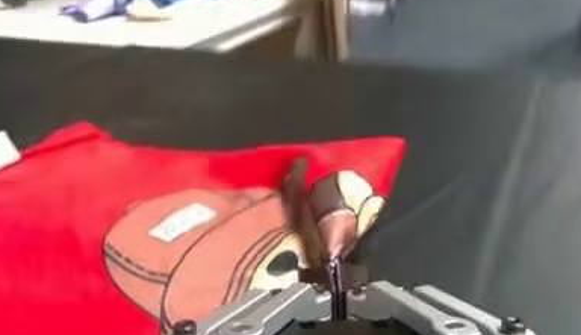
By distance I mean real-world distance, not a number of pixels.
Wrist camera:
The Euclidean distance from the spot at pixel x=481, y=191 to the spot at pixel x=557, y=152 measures 58 mm.
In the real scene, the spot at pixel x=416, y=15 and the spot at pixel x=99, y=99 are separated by 3023 mm, point to point.
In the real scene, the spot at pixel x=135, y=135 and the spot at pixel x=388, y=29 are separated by 2909 mm, point to point.
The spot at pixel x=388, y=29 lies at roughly 3122 mm from the camera.
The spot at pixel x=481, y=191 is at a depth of 276 mm.
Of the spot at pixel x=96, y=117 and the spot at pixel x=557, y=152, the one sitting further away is the spot at pixel x=96, y=117.
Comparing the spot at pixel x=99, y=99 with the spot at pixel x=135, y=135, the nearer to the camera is the spot at pixel x=135, y=135.
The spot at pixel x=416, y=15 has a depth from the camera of 3229 mm.
